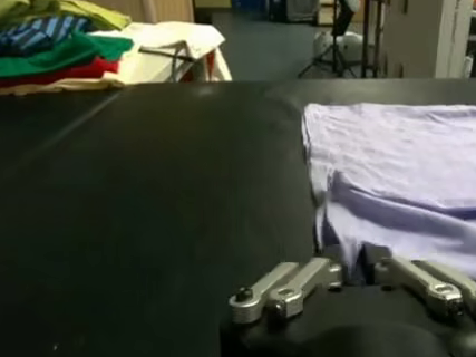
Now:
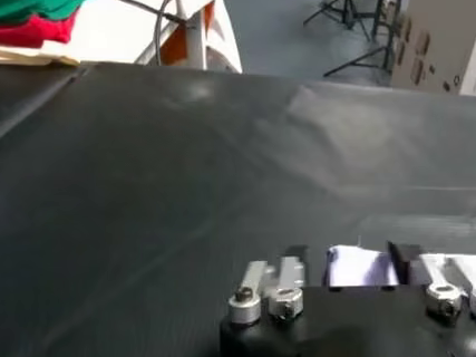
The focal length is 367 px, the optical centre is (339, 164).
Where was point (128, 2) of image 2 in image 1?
[151, 54]
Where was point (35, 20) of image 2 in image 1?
[97, 60]
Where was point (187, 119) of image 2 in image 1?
[199, 104]
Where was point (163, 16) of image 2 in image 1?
[177, 58]
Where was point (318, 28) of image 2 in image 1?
[311, 77]
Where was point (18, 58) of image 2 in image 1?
[87, 85]
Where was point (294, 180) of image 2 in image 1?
[267, 125]
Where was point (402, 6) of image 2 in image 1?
[380, 46]
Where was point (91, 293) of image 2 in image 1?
[153, 170]
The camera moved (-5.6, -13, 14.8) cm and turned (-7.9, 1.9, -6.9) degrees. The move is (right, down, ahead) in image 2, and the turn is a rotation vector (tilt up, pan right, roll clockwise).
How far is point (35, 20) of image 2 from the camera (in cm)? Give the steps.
In image 1: (97, 60)
Lens distortion: small
With the camera's turn undone = (97, 60) rotated by (7.9, -1.9, 6.9) degrees = (83, -33)
Disparity in y = -33 - 20 = -53 px
Pixels from centre = -33 - 164 = -197 px
Depth = (focal length * move down - pixels from centre * move ahead) / disparity = (367 * (-13) - (-197) * 14.8) / (-53) = (-4771 - (-2915.6)) / (-53) = -1855.4 / (-53) = 35.0 cm
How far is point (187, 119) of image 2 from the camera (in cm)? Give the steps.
In image 1: (199, 104)
Lens distortion: small
With the camera's turn undone = (199, 104) rotated by (7.9, -1.9, 6.9) degrees = (191, 31)
Disparity in y = 31 - 119 = -88 px
Pixels from centre = 31 - 164 = -133 px
Depth = (focal length * move down - pixels from centre * move ahead) / disparity = (367 * (-13) - (-133) * 14.8) / (-88) = (-4771 - (-1968.4)) / (-88) = -2802.6 / (-88) = 31.8 cm
